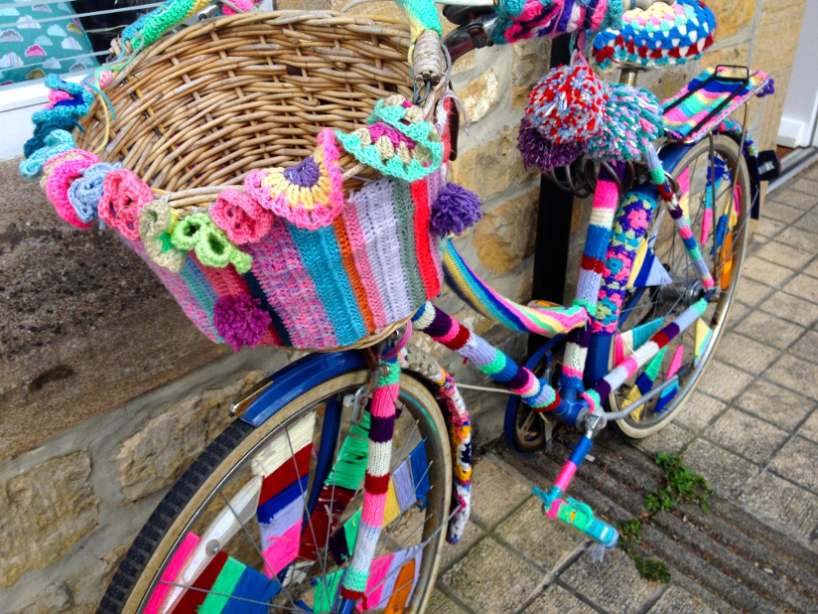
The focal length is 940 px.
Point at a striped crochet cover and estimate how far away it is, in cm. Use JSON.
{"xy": [329, 270], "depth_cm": 81.1}
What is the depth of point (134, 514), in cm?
120.6
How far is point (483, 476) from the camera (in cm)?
165.9
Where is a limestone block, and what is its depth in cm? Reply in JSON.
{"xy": [176, 439], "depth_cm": 120.7}
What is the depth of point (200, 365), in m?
1.201
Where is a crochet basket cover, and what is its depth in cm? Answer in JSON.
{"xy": [274, 227], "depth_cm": 76.9}
